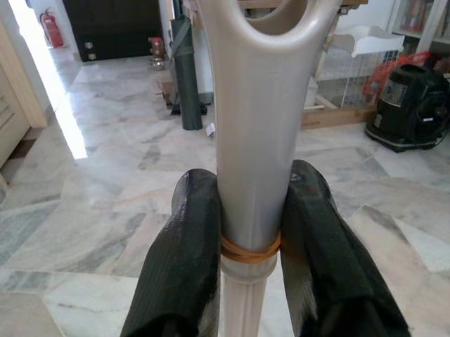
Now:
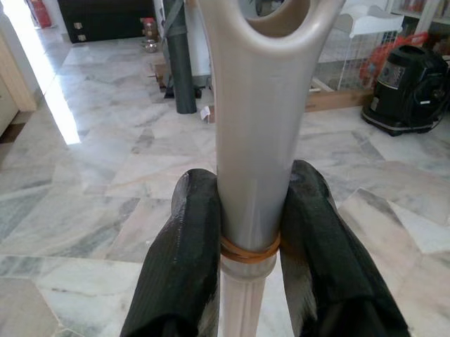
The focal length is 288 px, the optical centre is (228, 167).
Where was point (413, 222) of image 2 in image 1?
[419, 239]
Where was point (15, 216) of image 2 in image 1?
[24, 231]
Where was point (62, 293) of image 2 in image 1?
[68, 308]
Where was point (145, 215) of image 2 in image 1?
[152, 230]
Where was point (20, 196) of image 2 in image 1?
[29, 211]
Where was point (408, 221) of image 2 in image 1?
[414, 238]
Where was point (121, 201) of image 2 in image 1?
[128, 217]
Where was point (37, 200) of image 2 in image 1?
[46, 215]
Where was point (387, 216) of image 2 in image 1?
[393, 233]
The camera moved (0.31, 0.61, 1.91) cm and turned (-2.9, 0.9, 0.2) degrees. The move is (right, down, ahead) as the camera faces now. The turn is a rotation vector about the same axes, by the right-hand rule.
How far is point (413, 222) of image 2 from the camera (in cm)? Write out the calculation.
In image 1: (419, 239)
Lens distortion: small
Corrected for the turn = (419, 239) rotated by (2.9, -0.9, -0.2) degrees = (411, 222)
Shift in x = 411 - 413 = -2 px, too small to triangulate
Estimated depth ≈ 109.3 cm
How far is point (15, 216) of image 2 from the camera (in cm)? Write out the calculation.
In image 1: (24, 231)
Lens distortion: small
Corrected for the turn = (24, 231) rotated by (2.9, -0.9, -0.2) degrees = (19, 217)
Shift in x = 19 - 15 = 4 px, too small to triangulate
Estimated depth ≈ 113.4 cm
